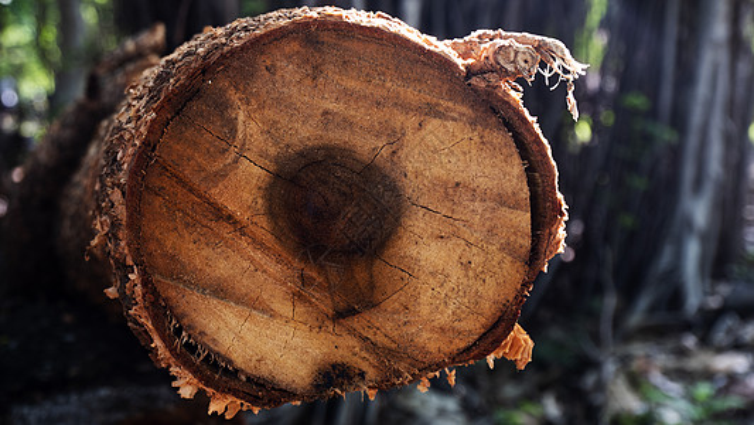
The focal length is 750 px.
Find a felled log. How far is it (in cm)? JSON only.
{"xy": [327, 203], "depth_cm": 56.4}
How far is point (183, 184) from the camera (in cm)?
54.5
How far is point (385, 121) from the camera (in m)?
0.563
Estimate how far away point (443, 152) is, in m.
0.570
